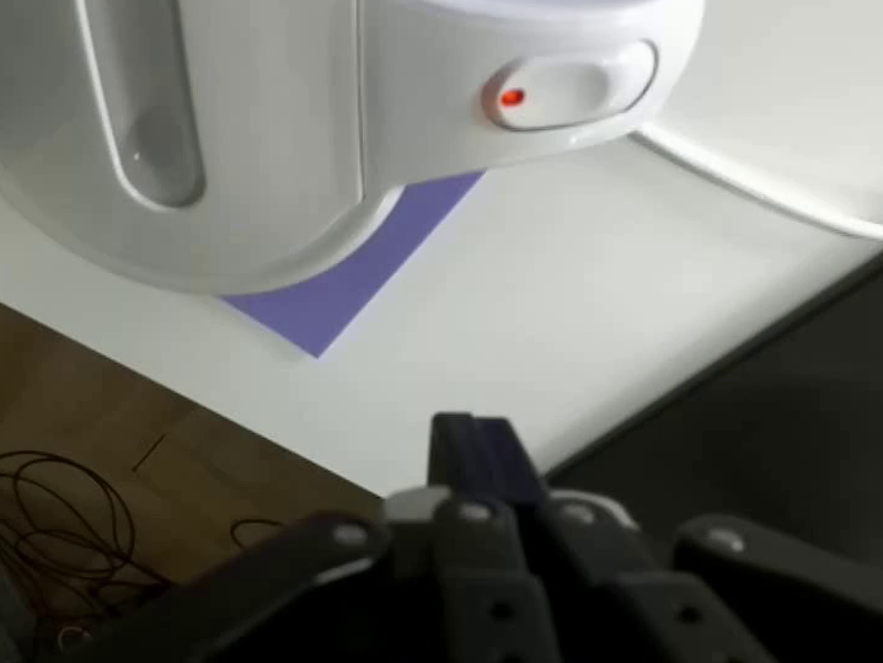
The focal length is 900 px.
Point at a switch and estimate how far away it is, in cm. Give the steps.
Location: (579, 86)
Edge pixels: (565, 53), (575, 124)
Size in the image = sqrt((575 - 565)**2 + (124 - 53)**2) = 72 px
Physical size ~ 1.6 cm
Depth = focal length * physical size / size in the image = 900 * 1.6 / 72 = 20.0 cm
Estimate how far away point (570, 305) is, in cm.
43.5
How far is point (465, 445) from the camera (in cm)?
15.3
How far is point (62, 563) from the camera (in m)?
2.166
